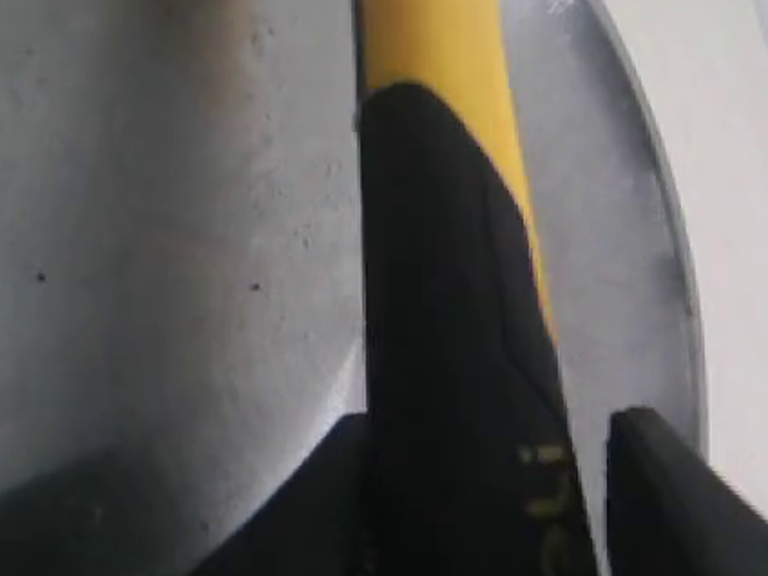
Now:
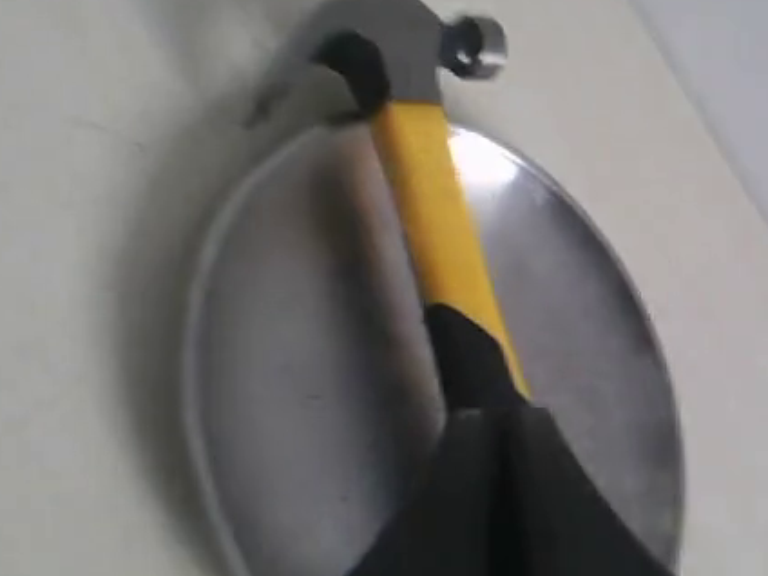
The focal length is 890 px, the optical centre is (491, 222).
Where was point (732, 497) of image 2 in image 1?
hidden
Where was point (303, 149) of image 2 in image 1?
out of view
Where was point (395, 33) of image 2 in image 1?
out of view
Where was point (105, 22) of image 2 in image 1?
out of view
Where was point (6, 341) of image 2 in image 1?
out of view
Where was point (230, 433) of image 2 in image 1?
out of view
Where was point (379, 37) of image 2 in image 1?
out of view
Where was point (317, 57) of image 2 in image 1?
out of view
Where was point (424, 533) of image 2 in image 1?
on the gripper
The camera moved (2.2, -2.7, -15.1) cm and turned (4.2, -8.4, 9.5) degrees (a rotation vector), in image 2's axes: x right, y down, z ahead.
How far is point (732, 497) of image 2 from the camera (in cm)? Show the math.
Same point in image 1: hidden, so can't triangulate
Depth ≈ 41.5 cm
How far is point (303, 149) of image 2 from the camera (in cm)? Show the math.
Same point in image 1: out of view, so can't triangulate
Depth ≈ 29.3 cm
